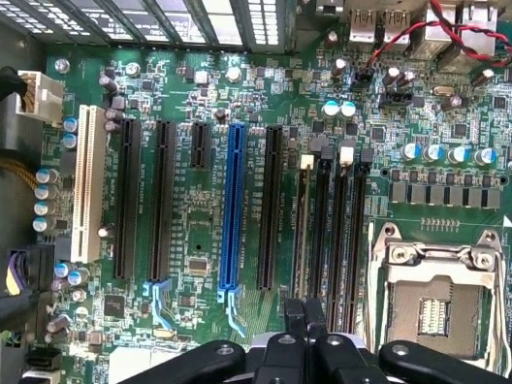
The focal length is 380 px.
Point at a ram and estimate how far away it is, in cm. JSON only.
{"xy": [301, 230], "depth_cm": 21.3}
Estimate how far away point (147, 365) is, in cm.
21.3
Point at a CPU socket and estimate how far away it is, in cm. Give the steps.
Pixel: (433, 301)
Opposite edges: (382, 293), (497, 300)
Apparent span = sqrt((497 - 382)^2 + (300 - 293)^2) = 115 px
Physical span ≈ 6.2 cm
Depth = focal length * physical span / apparent span = 380 * 6.2 / 115 = 20.5 cm
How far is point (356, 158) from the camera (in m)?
0.211
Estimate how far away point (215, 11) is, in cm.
17.3
